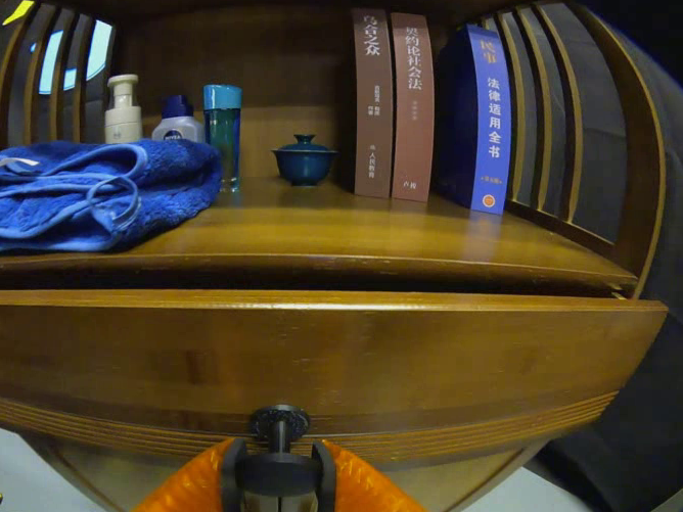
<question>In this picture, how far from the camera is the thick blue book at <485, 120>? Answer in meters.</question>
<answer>0.292 metres.</answer>
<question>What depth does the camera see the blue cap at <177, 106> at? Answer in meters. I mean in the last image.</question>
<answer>0.316 metres.</answer>
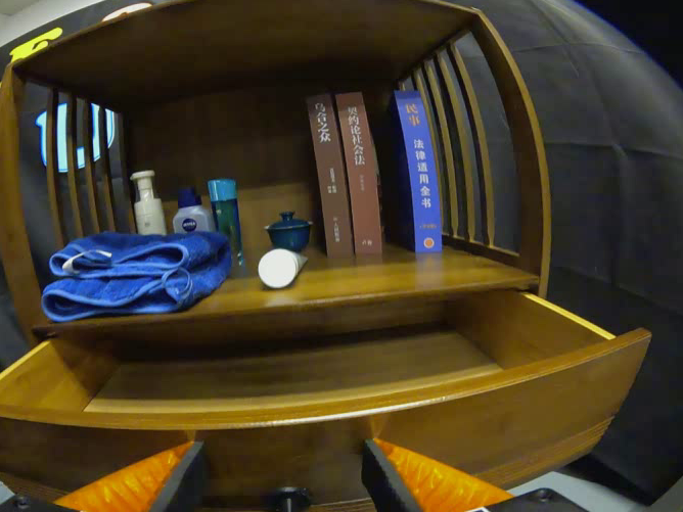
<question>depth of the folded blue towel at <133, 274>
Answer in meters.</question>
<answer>0.255 metres.</answer>
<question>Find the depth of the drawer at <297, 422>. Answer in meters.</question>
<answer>0.117 metres.</answer>
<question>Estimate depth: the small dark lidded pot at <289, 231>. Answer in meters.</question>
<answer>0.486 metres.</answer>
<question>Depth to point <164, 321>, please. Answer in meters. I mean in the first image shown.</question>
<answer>0.102 metres.</answer>
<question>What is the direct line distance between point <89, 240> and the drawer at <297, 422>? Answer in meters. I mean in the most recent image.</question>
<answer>0.335 metres.</answer>
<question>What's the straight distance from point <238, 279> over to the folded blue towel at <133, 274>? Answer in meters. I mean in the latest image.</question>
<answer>0.127 metres.</answer>
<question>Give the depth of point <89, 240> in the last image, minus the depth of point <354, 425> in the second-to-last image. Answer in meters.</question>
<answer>0.169 metres.</answer>
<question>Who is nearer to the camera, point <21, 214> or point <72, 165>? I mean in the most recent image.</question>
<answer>Point <21, 214>.</answer>
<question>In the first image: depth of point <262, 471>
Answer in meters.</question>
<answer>0.087 metres.</answer>
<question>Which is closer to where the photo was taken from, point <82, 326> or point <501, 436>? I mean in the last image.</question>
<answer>Point <501, 436>.</answer>
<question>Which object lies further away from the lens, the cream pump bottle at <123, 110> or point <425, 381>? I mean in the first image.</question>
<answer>The cream pump bottle at <123, 110>.</answer>
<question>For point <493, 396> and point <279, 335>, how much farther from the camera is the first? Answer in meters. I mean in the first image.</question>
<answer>0.027 metres.</answer>
